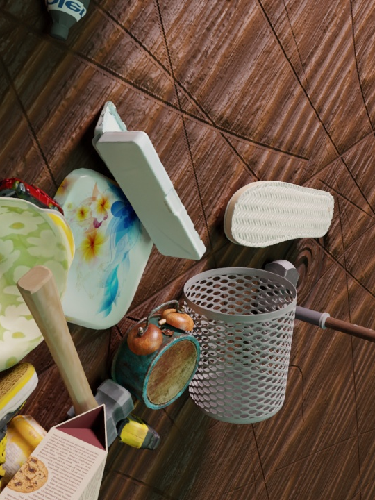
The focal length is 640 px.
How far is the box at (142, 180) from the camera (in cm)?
78.0
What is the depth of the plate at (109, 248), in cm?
80.4
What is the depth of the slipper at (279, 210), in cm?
102.7
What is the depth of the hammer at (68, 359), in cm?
73.6
